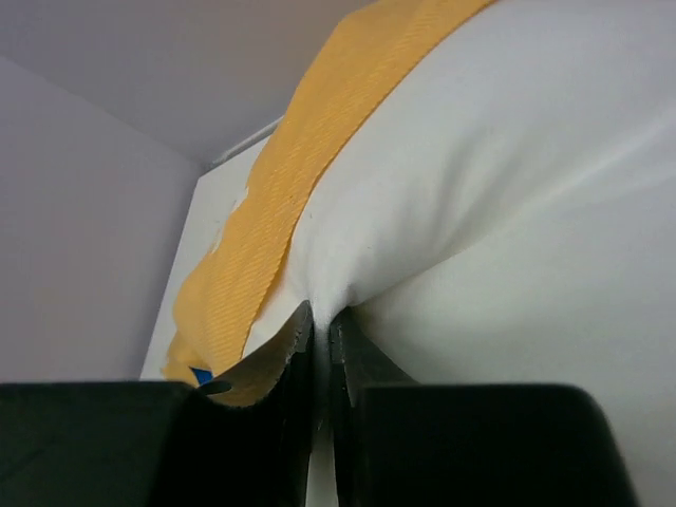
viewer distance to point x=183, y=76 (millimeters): 621
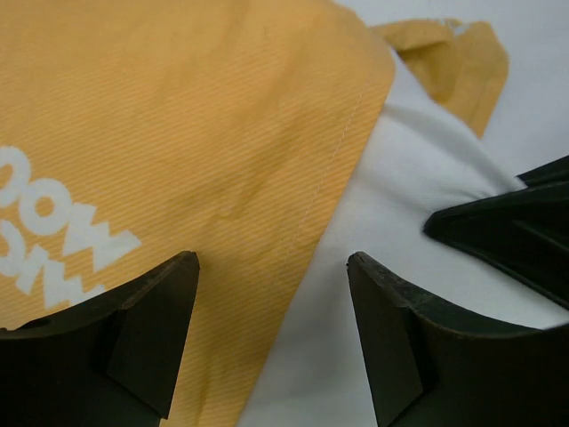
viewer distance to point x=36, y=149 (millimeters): 167
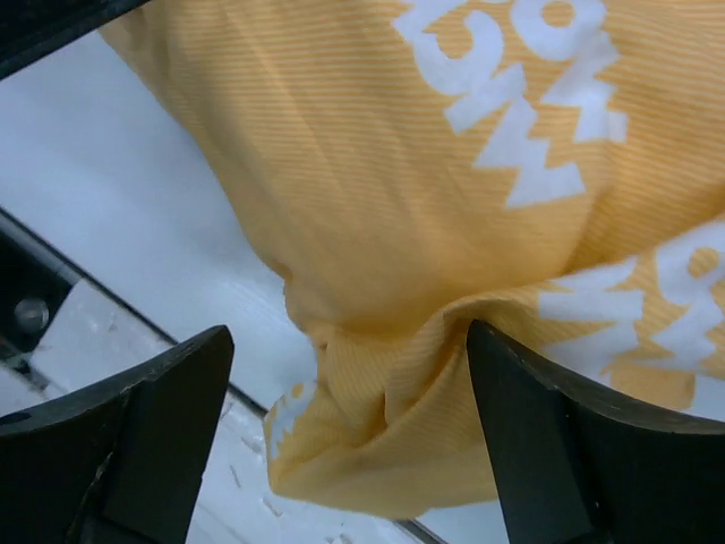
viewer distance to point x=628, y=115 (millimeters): 136
